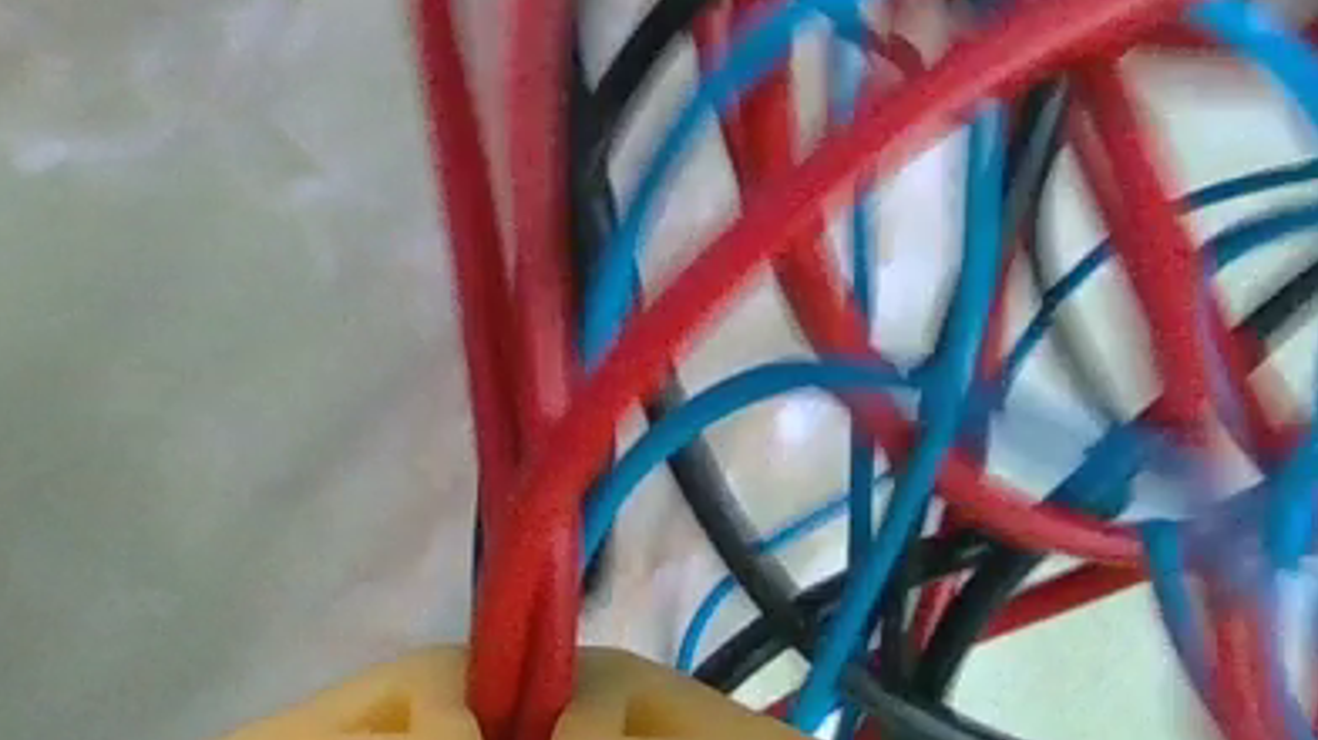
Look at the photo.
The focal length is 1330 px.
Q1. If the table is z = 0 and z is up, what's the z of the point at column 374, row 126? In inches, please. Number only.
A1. 0.0

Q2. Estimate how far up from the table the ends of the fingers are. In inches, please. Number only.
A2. 2.7

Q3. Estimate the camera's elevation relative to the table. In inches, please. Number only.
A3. 6.5

